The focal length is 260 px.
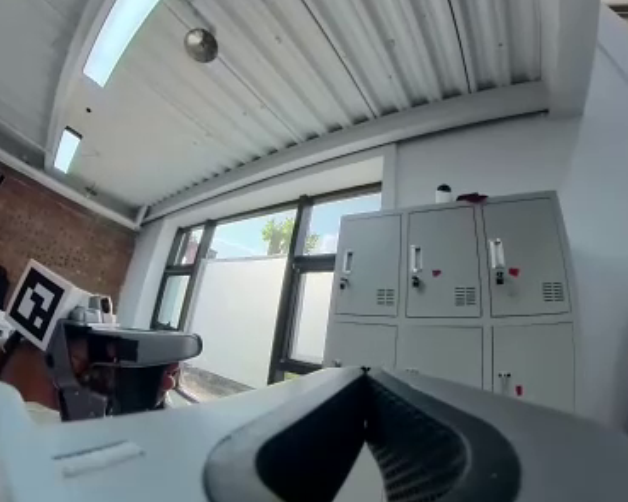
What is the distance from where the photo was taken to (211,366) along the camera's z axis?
286.8 cm

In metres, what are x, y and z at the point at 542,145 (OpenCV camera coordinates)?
(1.286, -0.606, 1.052)

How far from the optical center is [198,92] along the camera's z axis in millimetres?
1897

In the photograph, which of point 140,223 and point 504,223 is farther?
point 140,223

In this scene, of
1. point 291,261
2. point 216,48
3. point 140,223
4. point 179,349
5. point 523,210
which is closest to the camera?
point 179,349

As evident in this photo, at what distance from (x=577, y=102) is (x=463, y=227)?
1.217 m

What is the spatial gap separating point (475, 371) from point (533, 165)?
1184 mm

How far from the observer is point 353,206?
2244 millimetres

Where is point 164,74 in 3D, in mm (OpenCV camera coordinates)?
(-1268, -1394, 1736)

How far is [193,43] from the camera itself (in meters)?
1.079

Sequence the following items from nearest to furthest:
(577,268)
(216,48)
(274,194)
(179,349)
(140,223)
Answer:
(179,349)
(577,268)
(216,48)
(274,194)
(140,223)

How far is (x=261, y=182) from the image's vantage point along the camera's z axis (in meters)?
2.702

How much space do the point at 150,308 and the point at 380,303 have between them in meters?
4.667

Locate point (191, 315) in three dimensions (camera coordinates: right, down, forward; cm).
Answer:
(-170.9, 89.5, 347.1)

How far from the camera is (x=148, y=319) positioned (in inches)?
166.64

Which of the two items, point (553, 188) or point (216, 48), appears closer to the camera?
point (553, 188)

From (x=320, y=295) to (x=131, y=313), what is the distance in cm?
395.5

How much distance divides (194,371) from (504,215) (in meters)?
3.587

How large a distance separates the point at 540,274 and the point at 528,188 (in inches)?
28.98

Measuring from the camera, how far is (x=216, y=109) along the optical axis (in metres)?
2.065

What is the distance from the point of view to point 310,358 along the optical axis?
81.14 inches

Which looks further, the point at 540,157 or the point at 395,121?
the point at 395,121

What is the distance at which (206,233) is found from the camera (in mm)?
3828
